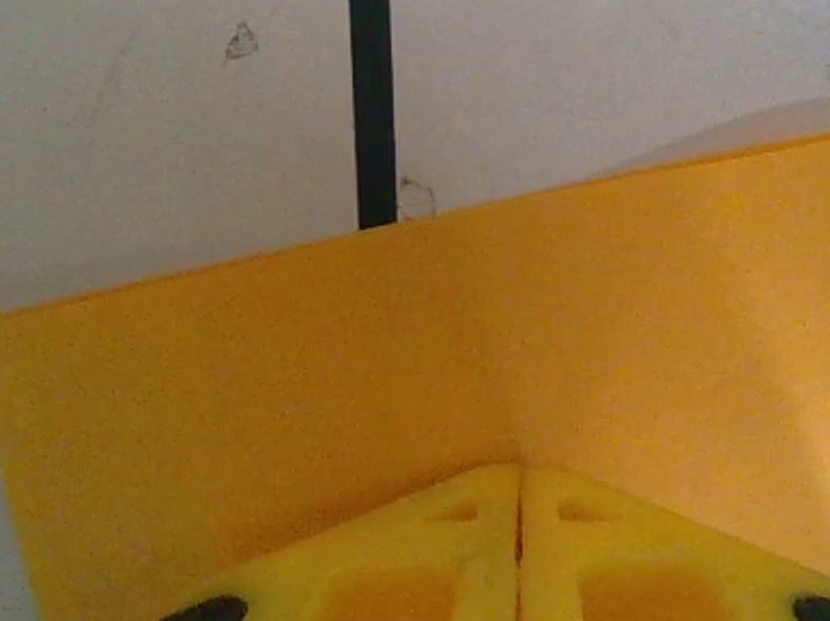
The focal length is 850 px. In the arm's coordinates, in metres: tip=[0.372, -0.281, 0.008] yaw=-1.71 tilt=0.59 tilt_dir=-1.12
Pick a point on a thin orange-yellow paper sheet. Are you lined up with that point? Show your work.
Thin orange-yellow paper sheet: at (656, 331)
Where the gripper would land: (514, 505)
Error right in the image ≈ 0.018 m
Error up in the image ≈ 0.018 m
Image right, in the arm's axes = (cos(yaw), sin(yaw)) = (cos(-1.71), sin(-1.71)) = (-0.139, -0.990)
Image up, in the arm's axes = (-sin(yaw), cos(yaw)) = (0.990, -0.139)
Move = error right * image right + error up * image up = 0.018 * (-0.139, -0.990) + 0.018 * (0.990, -0.139) = (0.015, -0.020) m
Goal = tip + move = (0.372, -0.281) + (0.015, -0.020) = (0.387, -0.301) m
Distance to move = sqrt(0.015^2 + (-0.020)^2) = 0.025 m
Lined up (within 0.02 m)? 0.025 >= 0.02, so no
